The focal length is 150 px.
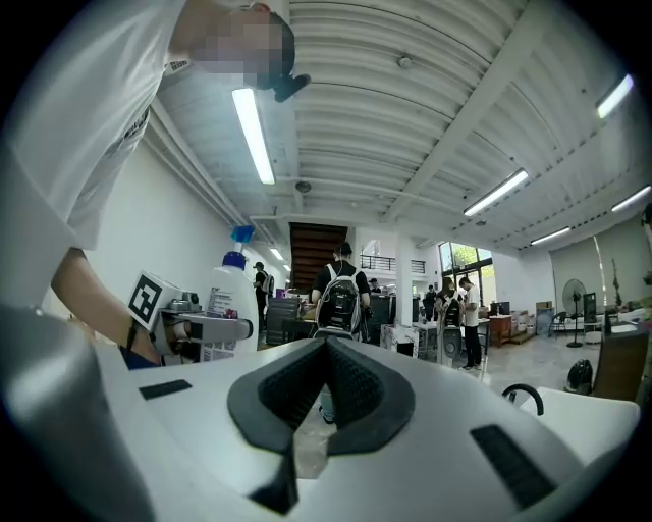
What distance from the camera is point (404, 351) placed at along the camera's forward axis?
191.1 centimetres

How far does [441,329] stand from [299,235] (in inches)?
127.10

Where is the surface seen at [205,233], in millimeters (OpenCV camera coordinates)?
(-2155, -480, 2287)

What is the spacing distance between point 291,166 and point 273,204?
50.55 inches

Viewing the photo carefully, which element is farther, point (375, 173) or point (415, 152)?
point (375, 173)

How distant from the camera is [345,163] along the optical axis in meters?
1.819

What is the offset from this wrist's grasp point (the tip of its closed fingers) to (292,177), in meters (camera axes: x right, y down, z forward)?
(-0.439, -1.137, 1.731)

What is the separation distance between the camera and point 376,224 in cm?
285.5

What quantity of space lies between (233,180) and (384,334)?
350.7cm

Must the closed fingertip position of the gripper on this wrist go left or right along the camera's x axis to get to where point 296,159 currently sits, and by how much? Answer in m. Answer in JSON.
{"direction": "left", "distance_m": 0.351}

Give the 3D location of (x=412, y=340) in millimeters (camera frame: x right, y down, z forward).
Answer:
(1255, 1167, 1960)

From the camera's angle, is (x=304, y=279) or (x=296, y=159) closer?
(x=296, y=159)

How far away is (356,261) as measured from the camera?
297.1 centimetres

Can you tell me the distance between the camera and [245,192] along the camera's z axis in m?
2.441

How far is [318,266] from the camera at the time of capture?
13.040 feet

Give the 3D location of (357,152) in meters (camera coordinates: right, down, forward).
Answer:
(0.366, -1.327, 1.634)

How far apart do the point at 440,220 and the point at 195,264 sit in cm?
477.1

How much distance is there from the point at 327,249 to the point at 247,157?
8.040 ft

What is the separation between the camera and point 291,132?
124.2 centimetres

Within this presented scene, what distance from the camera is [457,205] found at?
7.277 feet

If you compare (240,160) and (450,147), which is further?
(240,160)

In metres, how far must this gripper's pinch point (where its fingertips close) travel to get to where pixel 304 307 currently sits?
2.642

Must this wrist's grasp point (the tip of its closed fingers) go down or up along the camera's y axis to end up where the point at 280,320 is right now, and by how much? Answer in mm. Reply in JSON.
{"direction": "down", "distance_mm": 958}

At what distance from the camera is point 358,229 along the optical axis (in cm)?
305.4

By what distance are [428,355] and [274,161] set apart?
159.12 inches

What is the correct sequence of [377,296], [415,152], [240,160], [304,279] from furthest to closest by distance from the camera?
[304,279] → [377,296] → [240,160] → [415,152]

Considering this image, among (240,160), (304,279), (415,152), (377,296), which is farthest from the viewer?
(304,279)
